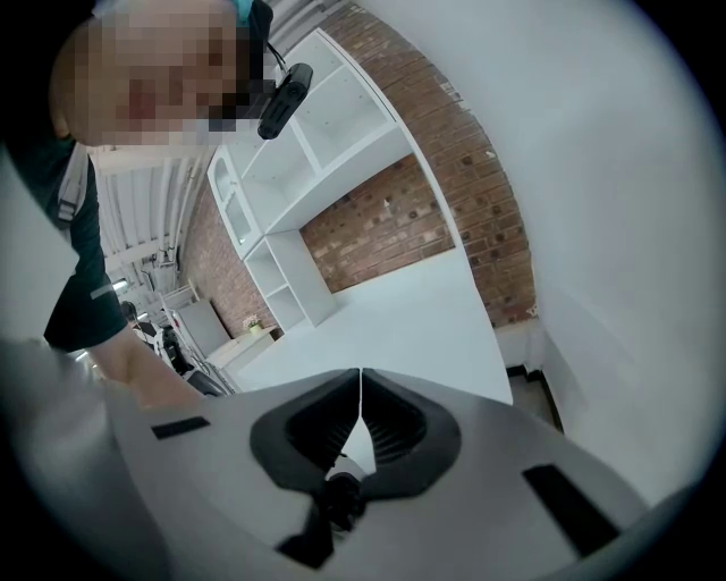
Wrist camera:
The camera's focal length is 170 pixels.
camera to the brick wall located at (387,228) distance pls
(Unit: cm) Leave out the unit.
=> 79.7
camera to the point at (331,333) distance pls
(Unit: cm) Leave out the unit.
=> 65.7
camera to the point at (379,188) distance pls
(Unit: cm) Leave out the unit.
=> 73.3
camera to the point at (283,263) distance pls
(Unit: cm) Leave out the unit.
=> 75.8
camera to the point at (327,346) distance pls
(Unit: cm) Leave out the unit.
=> 56.6
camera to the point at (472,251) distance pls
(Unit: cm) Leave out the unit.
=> 68.4
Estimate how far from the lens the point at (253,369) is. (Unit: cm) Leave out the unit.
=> 64.1
